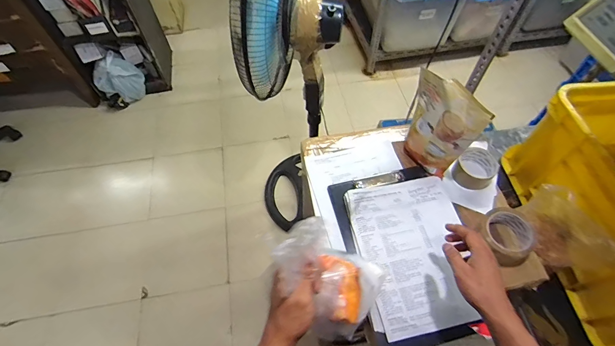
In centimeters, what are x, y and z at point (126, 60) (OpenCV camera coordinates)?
(-112.5, -69.9, 200.8)

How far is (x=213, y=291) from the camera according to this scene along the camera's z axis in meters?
1.47

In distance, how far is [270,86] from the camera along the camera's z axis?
2.722ft

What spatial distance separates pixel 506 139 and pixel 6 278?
6.916 ft

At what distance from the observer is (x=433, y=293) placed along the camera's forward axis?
60.5cm

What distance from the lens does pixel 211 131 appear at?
6.671 ft

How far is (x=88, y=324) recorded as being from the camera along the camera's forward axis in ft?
4.59

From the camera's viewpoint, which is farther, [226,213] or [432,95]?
[226,213]

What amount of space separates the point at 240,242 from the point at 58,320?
2.728 feet

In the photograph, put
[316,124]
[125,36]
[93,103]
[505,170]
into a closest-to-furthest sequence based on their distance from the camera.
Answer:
[505,170]
[316,124]
[125,36]
[93,103]

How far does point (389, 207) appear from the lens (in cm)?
69.5

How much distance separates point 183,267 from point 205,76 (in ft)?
4.34

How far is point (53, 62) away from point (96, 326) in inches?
57.24

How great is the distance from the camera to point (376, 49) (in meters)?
2.18

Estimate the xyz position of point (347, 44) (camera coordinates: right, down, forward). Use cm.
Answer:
(30.6, -97.1, 244.1)

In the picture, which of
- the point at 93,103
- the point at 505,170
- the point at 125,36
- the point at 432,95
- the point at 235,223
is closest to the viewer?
the point at 432,95

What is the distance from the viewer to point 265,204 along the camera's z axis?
167.0cm

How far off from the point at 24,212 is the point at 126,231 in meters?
0.59

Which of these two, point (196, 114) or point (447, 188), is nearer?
point (447, 188)

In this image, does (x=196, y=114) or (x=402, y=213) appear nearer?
(x=402, y=213)

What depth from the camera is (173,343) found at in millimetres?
1362

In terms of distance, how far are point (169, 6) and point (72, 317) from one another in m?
2.14

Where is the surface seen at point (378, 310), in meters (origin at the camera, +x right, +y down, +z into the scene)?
(0.131, 0.254, 0.594)
